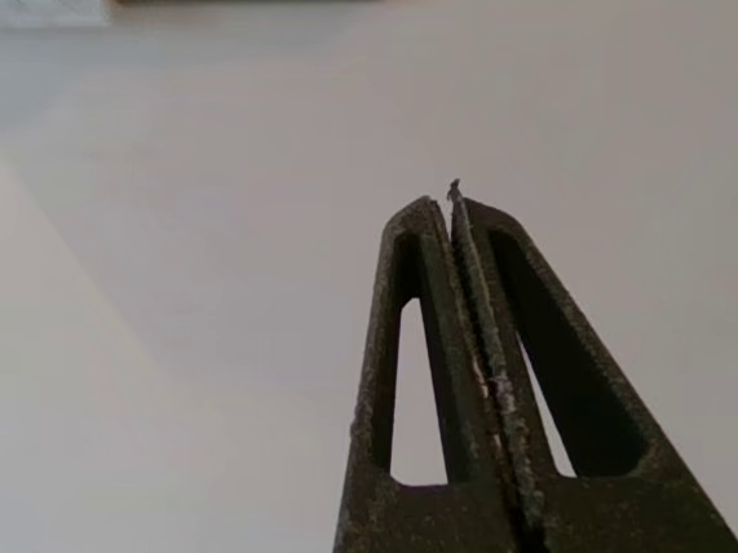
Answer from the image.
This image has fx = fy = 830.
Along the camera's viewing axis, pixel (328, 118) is 30.4cm out.
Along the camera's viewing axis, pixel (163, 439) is 39.8cm out.
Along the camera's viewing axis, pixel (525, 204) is 32.4cm out.
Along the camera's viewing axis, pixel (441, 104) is 29.9cm out.
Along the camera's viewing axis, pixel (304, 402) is 38.2cm out.
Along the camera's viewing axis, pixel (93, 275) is 34.4cm out.
